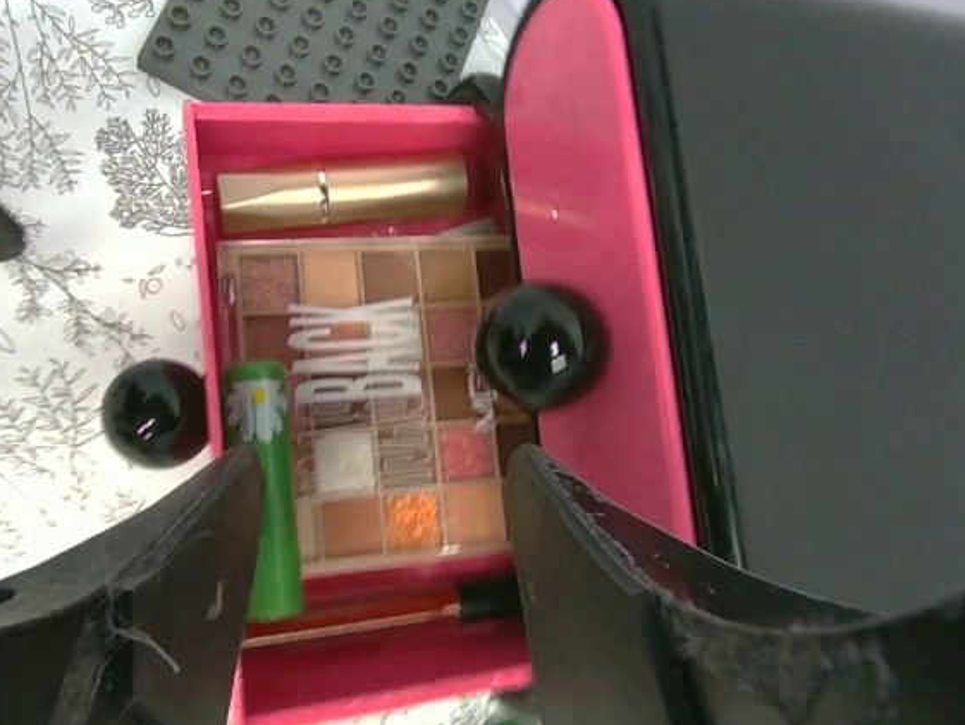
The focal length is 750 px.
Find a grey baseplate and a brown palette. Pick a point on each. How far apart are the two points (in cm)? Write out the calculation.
Grey baseplate: at (291, 24), depth: about 32.4 cm
Brown palette: at (362, 310), depth: about 23.1 cm
Gap in the image plane: about 13.7 cm
Depth gap = 32.4 - 23.1 = 9.3 cm
Straight-line distance = sqrt(gap in the image plane^2 + depth gap^2) = sqrt(13.7^2 + 9.3^2) = 16.6 cm
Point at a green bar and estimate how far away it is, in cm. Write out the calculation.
Pixel: (255, 395)
Edges: (251, 360), (277, 619)
Size in the image = sqrt((277 - 251)^2 + (619 - 360)^2) = 260 px
Physical size: about 6.8 cm
Depth = focal length * physical size / size in the image = 750 * 6.8 / 260 = 19.6 cm
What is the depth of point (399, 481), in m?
0.229
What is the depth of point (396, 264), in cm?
24.0
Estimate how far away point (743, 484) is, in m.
0.145
